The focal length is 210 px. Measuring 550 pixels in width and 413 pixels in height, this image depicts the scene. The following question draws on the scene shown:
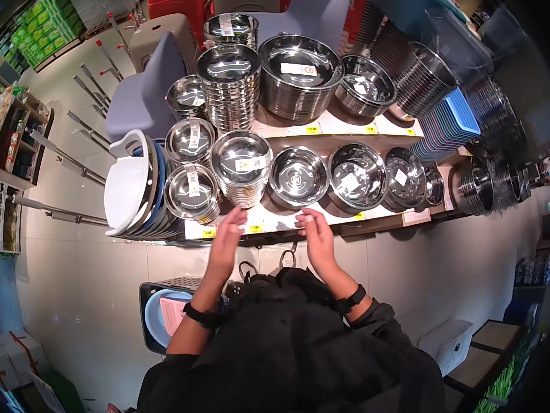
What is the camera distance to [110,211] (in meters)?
0.633

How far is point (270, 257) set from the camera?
52.73 inches

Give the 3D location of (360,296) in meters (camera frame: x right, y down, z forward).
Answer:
(0.176, 0.179, 0.373)

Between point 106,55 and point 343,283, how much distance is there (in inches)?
54.62

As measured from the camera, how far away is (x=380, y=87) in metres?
0.470

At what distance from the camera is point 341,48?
0.783m

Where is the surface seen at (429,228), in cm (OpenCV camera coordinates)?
(132.8, 19.0, 143.5)

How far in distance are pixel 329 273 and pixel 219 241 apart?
221mm

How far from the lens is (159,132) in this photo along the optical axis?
0.592 meters

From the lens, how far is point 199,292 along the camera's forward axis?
0.347 m

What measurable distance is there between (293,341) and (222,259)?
0.185 meters

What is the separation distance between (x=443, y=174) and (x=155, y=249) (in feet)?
5.573

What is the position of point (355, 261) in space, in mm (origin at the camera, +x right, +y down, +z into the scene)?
(580, 386, 1396)

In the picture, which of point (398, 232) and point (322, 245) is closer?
point (322, 245)

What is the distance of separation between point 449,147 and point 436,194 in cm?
24.2

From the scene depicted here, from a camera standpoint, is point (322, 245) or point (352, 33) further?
point (352, 33)

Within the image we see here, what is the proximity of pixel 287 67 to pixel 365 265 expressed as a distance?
1.397 metres

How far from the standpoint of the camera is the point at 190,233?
57.4 cm

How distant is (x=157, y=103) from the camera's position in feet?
1.722

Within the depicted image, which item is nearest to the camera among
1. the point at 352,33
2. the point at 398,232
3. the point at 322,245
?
the point at 322,245

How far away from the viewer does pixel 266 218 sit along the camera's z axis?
0.603 metres

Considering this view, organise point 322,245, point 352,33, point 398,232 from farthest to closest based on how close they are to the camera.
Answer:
point 398,232 > point 352,33 > point 322,245
